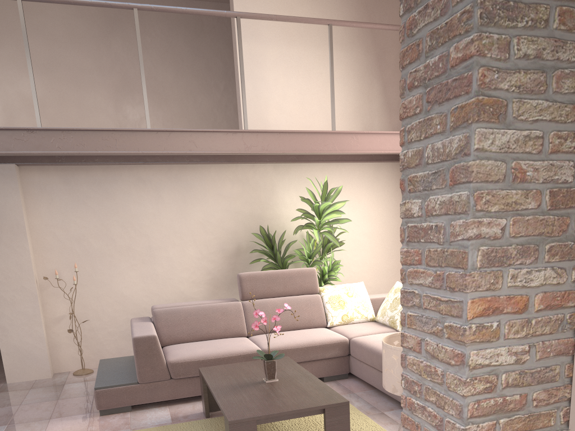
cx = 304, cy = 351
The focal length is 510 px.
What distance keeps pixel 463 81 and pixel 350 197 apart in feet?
15.2

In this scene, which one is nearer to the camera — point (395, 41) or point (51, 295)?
point (51, 295)

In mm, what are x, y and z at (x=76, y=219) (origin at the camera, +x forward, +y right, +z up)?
(5028, -2259, 1302)

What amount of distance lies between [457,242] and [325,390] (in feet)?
5.76

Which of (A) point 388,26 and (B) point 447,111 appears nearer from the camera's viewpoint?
(B) point 447,111

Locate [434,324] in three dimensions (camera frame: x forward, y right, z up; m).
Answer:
(1.66, 0.42, 0.09)

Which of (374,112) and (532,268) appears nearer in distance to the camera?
(532,268)

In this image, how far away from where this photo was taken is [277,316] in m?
3.25

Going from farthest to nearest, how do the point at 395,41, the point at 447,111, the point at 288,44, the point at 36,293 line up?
the point at 395,41 → the point at 288,44 → the point at 36,293 → the point at 447,111

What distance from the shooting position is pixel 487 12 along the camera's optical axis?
4.32 feet

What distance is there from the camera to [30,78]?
4084 millimetres

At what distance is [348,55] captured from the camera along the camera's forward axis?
5659 millimetres

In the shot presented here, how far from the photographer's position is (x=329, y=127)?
227 inches

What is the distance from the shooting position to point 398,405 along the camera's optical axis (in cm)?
382

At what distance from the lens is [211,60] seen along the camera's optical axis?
6783 mm

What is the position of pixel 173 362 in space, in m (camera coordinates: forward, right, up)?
(3.99, -1.03, -0.09)

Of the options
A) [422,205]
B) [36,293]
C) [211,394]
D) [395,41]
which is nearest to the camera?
[422,205]

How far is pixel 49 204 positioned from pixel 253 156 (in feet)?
6.90

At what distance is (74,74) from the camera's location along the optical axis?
6.31 meters

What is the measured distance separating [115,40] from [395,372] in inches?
254

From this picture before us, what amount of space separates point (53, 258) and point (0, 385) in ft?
4.36

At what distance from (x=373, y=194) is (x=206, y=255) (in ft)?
6.86

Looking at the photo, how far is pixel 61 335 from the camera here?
5204mm
